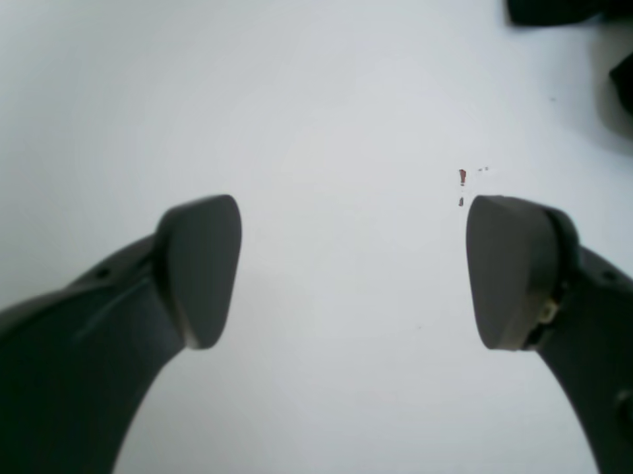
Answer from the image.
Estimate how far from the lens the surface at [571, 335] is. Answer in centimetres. About 6.6 centimetres
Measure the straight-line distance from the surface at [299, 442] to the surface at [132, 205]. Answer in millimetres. About 176 millimetres
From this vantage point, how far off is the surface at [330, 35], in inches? About 10.3 inches
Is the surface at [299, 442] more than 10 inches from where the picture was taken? No
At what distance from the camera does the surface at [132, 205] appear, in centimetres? About 24.5 centimetres
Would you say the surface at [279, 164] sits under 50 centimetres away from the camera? Yes
